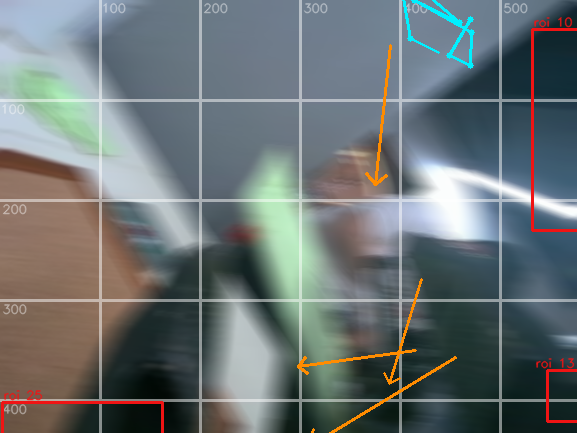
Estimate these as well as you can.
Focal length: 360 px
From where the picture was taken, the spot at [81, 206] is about 12.6 inches away.
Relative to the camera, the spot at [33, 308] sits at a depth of 8.1 inches.
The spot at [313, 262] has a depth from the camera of 4.8 inches.
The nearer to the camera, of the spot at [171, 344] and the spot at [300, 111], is the spot at [171, 344].
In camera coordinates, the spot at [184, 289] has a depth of 2.8 inches.
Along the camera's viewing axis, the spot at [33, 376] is 7.1 inches out.
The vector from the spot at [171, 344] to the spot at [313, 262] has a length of 2.7 inches.
